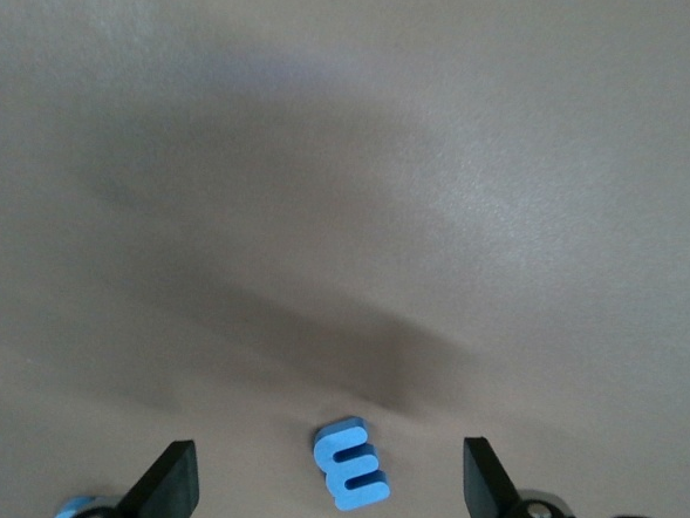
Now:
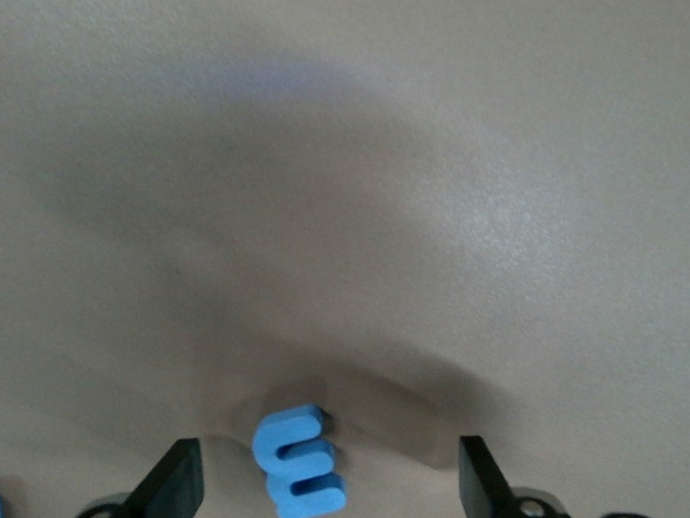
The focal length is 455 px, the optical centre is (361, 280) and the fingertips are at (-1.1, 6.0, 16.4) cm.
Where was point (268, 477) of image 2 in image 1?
[327, 476]
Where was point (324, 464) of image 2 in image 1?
[371, 464]
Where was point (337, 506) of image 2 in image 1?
[383, 496]
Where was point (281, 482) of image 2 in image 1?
[338, 480]
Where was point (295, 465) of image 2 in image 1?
[348, 466]
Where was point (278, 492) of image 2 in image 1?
[335, 488]
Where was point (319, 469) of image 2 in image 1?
[367, 468]
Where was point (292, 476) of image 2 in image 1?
[346, 474]
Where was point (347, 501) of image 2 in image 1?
[390, 491]
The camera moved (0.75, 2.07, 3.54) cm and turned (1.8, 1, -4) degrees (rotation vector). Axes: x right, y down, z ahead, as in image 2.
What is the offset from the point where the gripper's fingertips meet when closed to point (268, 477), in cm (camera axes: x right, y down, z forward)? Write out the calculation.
Match in image 1: (327, 476)
Lens distortion: small
Corrected for the turn = (327, 476) rotated by (-1.8, -1, 4) degrees = (304, 490)
Parallax in x = 304 - 268 = 36 px
Pixels from centre = 304 - 361 = -57 px
Depth = (focal length * move right - pixels from centre * move ahead) / parallax = (455 * 0.75 - (-57) * 3.54) / 36 = (341.25 - (-201.78)) / 36 = 543.03 / 36 = 15.1 cm
Right of the camera = (x - centre x) * depth / focal length = (268 - 361) * 15.1 / 455 = -3.1 cm
Down from the camera = (y - centre y) * depth / focal length = (477 - 280) * 15.1 / 455 = 6.5 cm
From the fingertips = (right, down, depth) - fingertips = (-3.1, 6.5, 15.1) - (-1.1, 6.0, 16.4) = (-2.0, 0.5, -1.3) cm
If I closed now, would that point be between the fingertips? maybe
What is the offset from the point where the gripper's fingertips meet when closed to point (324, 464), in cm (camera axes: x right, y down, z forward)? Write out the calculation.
Match in image 1: (371, 464)
Lens distortion: small
Corrected for the turn = (371, 464) rotated by (-1.8, -1, 4) degrees = (350, 481)
Parallax in x = 350 - 324 = 26 px
Pixels from centre = 350 - 361 = -11 px
Depth = (focal length * move right - pixels from centre * move ahead) / parallax = (455 * 0.75 - (-11) * 3.54) / 26 = (341.25 - (-38.94)) / 26 = 380.19 / 26 = 14.6 cm
Right of the camera = (x - centre x) * depth / focal length = (324 - 361) * 14.6 / 455 = -1.2 cm
Down from the camera = (y - centre y) * depth / focal length = (464 - 280) * 14.6 / 455 = 5.9 cm
From the fingertips = (right, down, depth) - fingertips = (-1.2, 5.9, 14.6) - (-1.1, 6.0, 16.4) = (-0.1, -0.1, -1.8) cm
If I closed now, would that point be between the fingertips? yes
